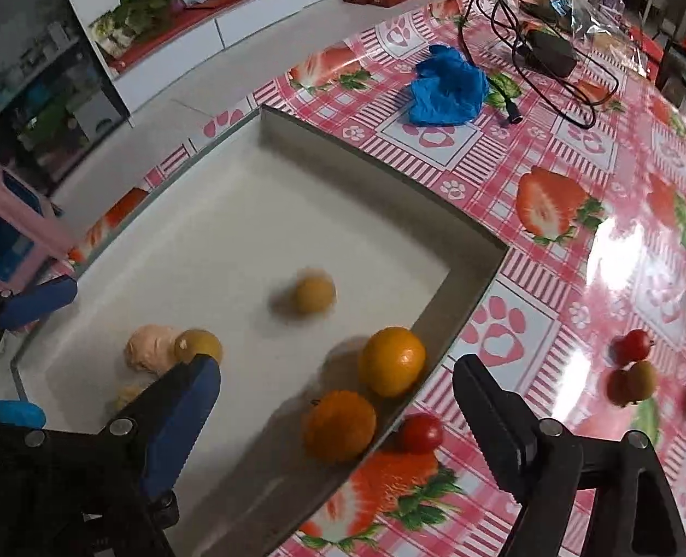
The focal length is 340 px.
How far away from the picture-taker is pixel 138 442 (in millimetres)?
62

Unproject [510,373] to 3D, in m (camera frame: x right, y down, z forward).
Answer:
(0.098, 0.056, 0.176)

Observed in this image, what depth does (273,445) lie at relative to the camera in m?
0.165

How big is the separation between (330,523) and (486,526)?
0.087m

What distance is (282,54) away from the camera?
1257mm

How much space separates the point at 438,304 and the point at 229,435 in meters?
0.143

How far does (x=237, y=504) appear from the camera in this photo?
0.493 ft

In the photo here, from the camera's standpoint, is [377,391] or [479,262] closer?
[377,391]

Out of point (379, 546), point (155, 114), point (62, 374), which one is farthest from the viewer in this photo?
point (155, 114)

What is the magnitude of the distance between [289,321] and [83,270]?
5.90 inches

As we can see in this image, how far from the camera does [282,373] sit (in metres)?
0.182

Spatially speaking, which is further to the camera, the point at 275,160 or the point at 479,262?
the point at 275,160

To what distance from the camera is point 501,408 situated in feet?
0.263

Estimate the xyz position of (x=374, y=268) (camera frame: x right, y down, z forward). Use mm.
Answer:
(19, -6, 207)

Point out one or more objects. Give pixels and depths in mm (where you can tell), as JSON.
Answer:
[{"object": "adapter", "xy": [549, 48], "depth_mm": 277}, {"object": "red tomato", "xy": [420, 432], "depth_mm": 153}, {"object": "kiwi", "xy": [641, 378]}, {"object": "blue glove", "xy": [446, 86], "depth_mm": 275}, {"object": "blurred yellow-brown fruit", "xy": [313, 295], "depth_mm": 187}, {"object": "white tray", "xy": [363, 165], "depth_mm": 211}]

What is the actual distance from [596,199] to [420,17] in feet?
0.995

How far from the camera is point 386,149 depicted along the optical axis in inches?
10.06

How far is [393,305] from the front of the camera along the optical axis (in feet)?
0.643
